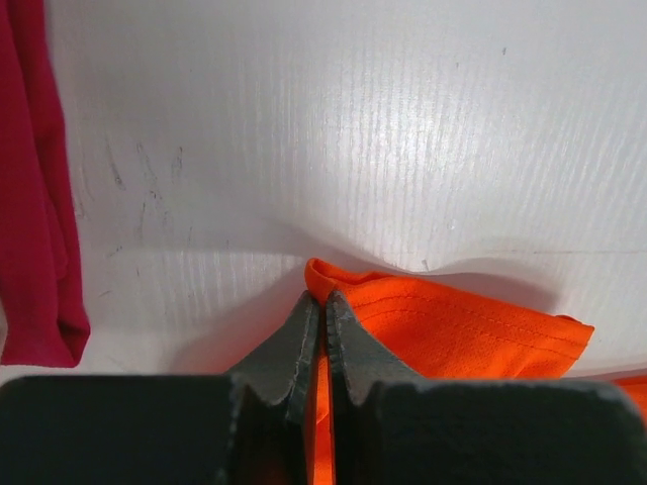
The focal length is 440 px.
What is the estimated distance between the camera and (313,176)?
0.150 m

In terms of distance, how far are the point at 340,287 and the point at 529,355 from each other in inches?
3.57

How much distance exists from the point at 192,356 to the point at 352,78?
123 millimetres

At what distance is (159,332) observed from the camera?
171mm

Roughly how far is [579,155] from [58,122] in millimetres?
178

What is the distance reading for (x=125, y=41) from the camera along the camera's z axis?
0.413ft

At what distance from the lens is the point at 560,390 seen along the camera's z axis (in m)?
0.032

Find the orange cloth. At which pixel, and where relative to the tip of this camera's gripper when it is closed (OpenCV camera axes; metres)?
[463,329], offset (0.058, 0.014, 0.028)

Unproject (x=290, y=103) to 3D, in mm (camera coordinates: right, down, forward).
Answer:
(-11, -44, 139)

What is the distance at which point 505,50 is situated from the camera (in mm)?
140

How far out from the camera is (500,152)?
0.512 ft

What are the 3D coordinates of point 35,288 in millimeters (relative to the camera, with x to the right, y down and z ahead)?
(-90, 14, 134)

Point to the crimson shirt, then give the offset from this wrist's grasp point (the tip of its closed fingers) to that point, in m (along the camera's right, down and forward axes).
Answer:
(8, 183), offset (-0.085, -0.038, -0.030)

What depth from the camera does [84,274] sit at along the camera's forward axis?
6.16 inches

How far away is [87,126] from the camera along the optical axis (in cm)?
13.5

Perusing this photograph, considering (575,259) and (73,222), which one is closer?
(73,222)

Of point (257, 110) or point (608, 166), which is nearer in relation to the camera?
point (257, 110)

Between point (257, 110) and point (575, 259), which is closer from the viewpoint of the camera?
point (257, 110)

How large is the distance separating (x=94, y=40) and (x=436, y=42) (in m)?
0.102
